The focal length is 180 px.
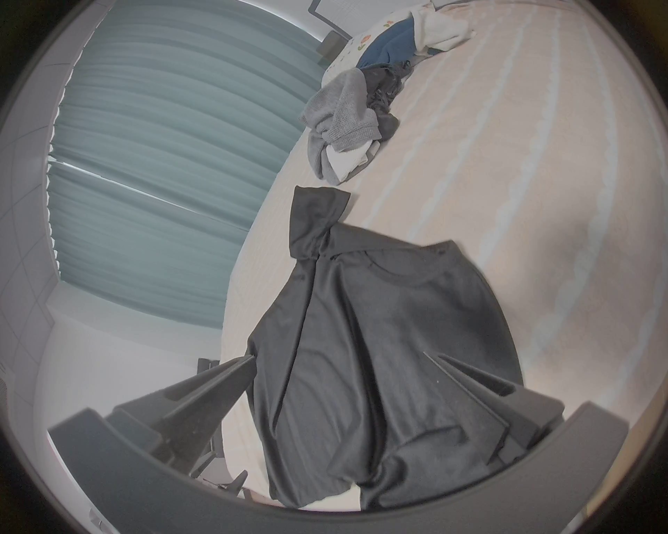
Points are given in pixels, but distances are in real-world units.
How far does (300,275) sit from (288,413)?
0.835ft

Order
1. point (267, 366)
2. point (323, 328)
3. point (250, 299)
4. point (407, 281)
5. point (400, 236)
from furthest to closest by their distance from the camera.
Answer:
point (250, 299)
point (267, 366)
point (323, 328)
point (400, 236)
point (407, 281)

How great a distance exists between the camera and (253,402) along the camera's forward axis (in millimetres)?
365

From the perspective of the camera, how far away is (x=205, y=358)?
1.875 m

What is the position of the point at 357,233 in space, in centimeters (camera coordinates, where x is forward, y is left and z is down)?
(24.2, -3.2, -4.6)

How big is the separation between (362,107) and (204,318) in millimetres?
2685

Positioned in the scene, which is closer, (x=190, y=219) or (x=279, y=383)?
(x=279, y=383)

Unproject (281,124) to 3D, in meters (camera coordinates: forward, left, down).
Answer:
(1.119, 0.390, -1.079)

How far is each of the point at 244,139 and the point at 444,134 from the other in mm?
1461

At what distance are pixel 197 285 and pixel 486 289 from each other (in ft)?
7.545

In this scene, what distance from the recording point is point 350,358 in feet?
0.622

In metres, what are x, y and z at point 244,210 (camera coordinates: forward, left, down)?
(1.445, 0.776, -0.494)

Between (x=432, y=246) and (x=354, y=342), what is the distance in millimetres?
134

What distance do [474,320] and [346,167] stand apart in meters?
0.298

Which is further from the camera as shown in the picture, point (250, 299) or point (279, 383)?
point (250, 299)

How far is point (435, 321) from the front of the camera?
0.140 meters

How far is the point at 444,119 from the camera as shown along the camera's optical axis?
178 mm

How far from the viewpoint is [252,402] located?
366mm

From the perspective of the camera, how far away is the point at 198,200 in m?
1.235

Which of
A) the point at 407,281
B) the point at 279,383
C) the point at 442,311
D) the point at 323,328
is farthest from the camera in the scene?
the point at 279,383

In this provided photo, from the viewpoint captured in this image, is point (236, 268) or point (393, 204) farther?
point (236, 268)

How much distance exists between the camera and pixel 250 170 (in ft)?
4.126

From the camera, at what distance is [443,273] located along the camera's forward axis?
13.9cm
